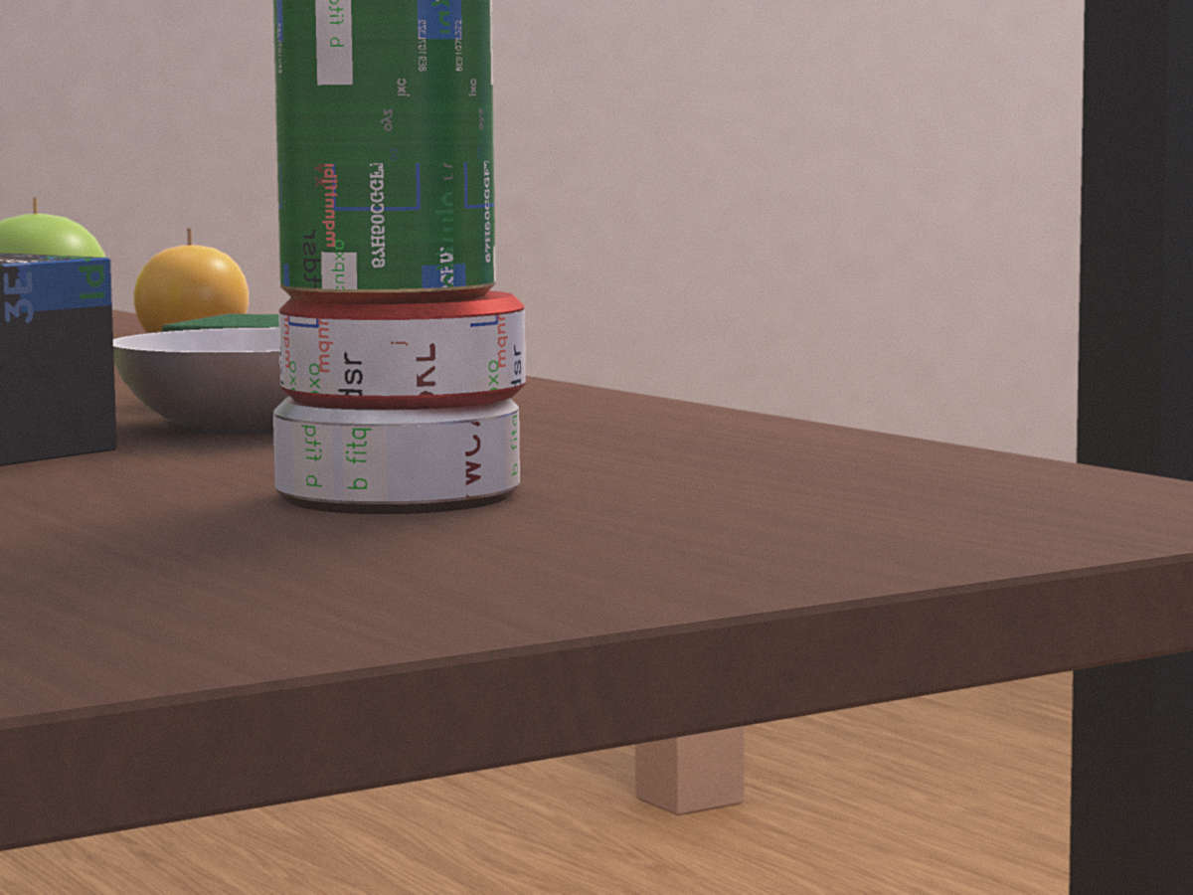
Query: which is deeper the can @ <396, 457> or the point at <92, 413>
Tell me briefly.
Result: the point at <92, 413>
Query: Am I right that the point at <496, 16> is closer to the camera than the point at <823, 865>, or not? Write 1 for yes and 0 for no.
Result: 0
Query: which one closer to camera, the point at <944, 359> or the point at <989, 657>? Answer in a sentence.
Result: The point at <989, 657> is closer to the camera.
Query: Guess how far the point at <108, 440> is from the lens. Tell me briefly.
Result: Maybe 991 millimeters.
Query: For this image, determine the depth of the point at <102, 343>. Tell me briefly.
Result: Looks like 985 millimeters.
